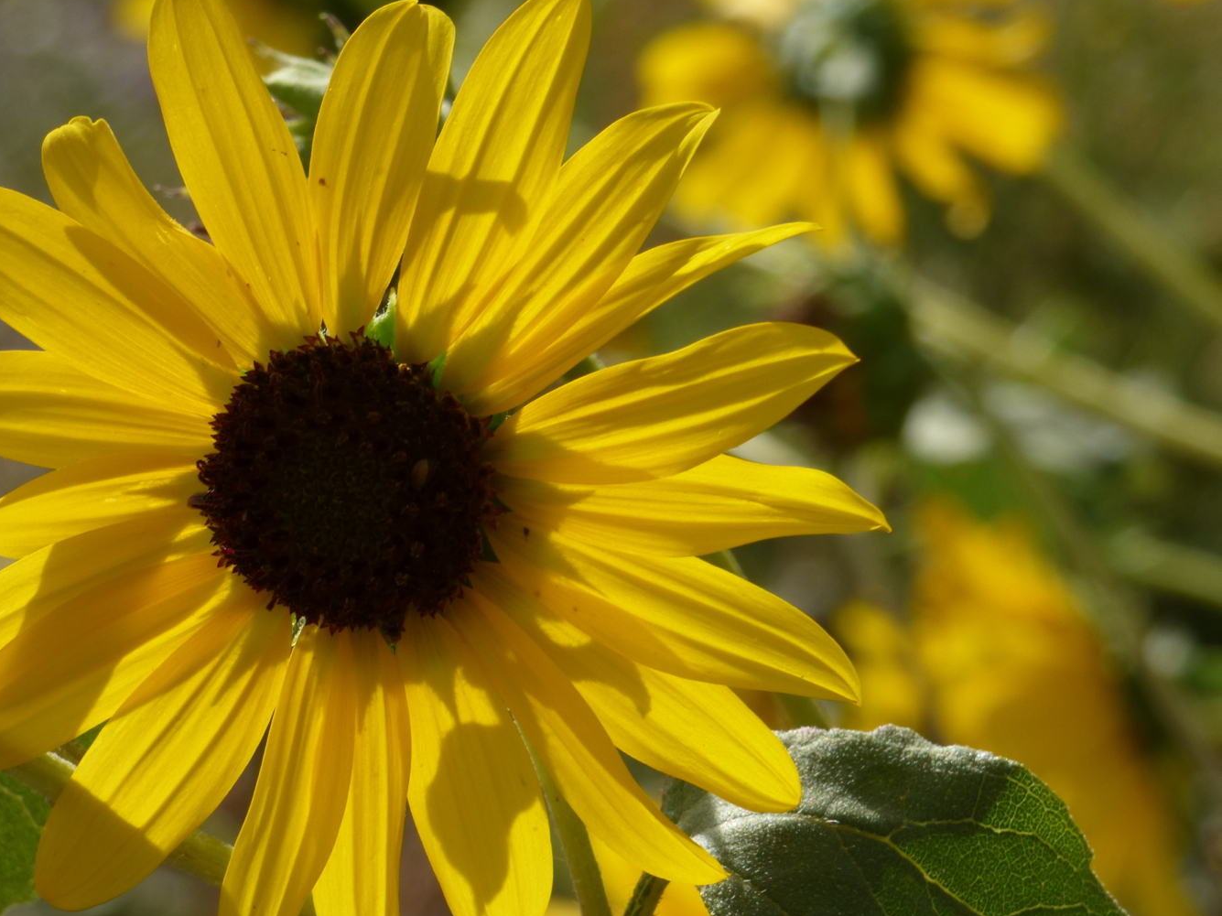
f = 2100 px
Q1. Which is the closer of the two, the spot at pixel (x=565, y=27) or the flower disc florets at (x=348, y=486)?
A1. The spot at pixel (x=565, y=27).

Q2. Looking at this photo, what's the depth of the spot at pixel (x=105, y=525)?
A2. 0.197 metres.

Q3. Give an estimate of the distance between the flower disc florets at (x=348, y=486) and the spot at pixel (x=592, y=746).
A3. 0.042 metres.

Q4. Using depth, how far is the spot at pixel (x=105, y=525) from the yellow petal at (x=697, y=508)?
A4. 0.056 metres.

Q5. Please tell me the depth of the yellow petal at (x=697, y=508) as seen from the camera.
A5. 0.186 metres.

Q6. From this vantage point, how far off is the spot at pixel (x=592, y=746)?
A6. 0.187 metres.

